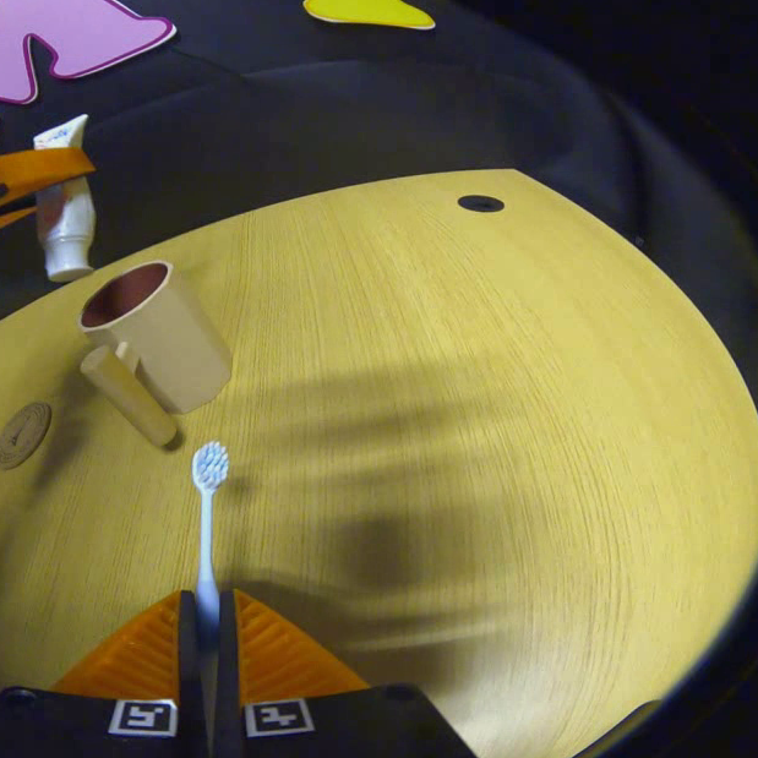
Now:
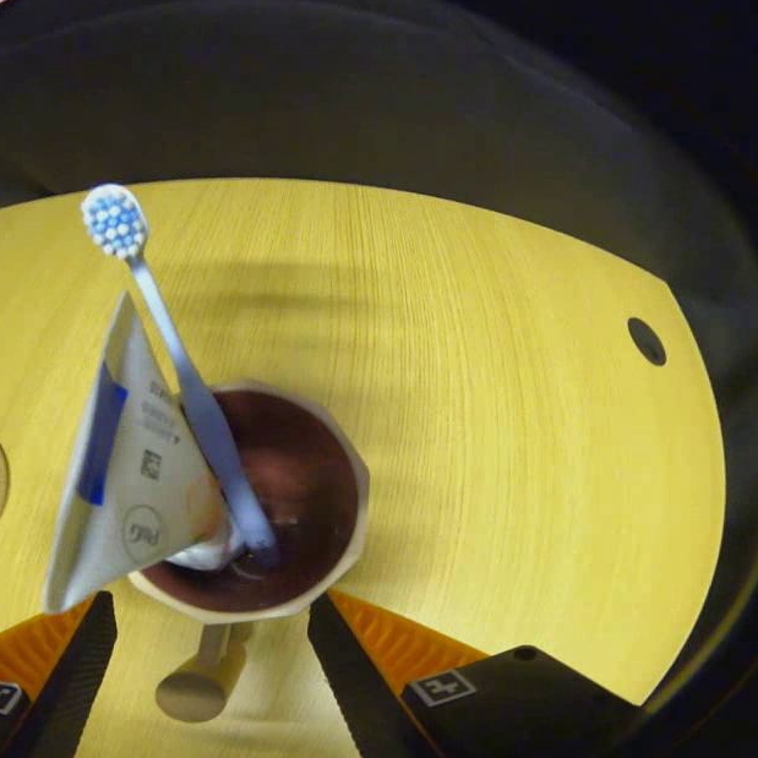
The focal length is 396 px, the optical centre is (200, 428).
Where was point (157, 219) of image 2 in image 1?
hidden
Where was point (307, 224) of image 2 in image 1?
[215, 247]
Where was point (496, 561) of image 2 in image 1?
[359, 342]
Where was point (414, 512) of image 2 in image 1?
[284, 337]
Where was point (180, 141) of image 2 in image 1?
[130, 223]
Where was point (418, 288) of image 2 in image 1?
[277, 249]
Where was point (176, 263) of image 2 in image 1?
hidden
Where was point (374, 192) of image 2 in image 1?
[255, 215]
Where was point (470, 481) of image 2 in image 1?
[320, 312]
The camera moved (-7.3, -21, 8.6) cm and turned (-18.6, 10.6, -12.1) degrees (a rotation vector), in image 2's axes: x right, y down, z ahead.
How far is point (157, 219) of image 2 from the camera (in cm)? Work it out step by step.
Match in image 1: hidden, so can't triangulate
Depth by eye ≈ 31.0 cm
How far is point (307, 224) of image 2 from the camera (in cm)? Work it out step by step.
Match in image 1: (215, 247)
Lens distortion: too large to triangulate
Depth by eye ≈ 26.9 cm
